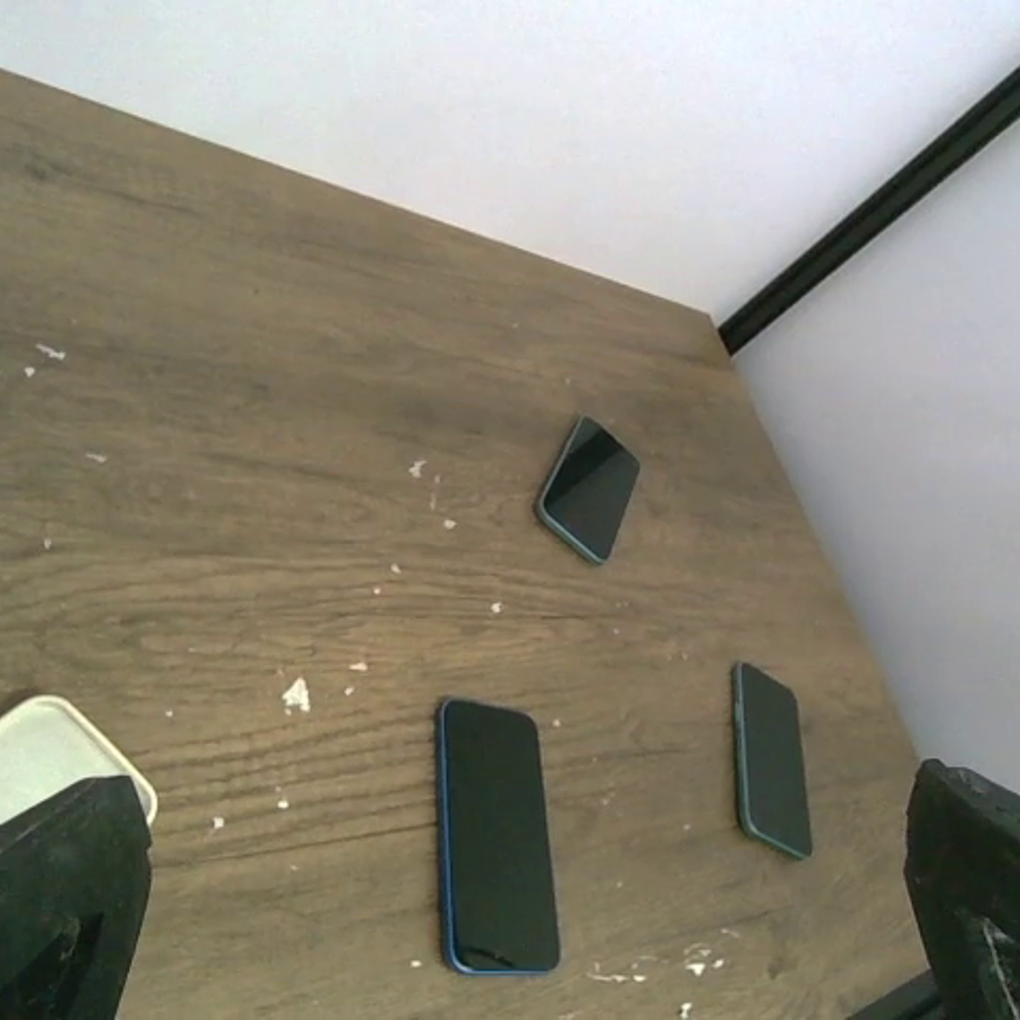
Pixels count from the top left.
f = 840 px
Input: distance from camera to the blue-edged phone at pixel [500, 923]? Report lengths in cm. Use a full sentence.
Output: The range from the camera to the blue-edged phone at pixel [500, 923] is 43.5 centimeters.
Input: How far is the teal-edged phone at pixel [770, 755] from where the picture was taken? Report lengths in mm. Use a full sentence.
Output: Looking through the camera, the teal-edged phone at pixel [770, 755] is about 646 millimeters away.
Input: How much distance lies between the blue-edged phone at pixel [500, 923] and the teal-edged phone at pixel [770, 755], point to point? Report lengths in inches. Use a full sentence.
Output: A string stretched from the blue-edged phone at pixel [500, 923] to the teal-edged phone at pixel [770, 755] would measure 11.6 inches.
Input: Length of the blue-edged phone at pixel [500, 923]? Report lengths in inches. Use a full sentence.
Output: The physical length of the blue-edged phone at pixel [500, 923] comes to roughly 5.6 inches.
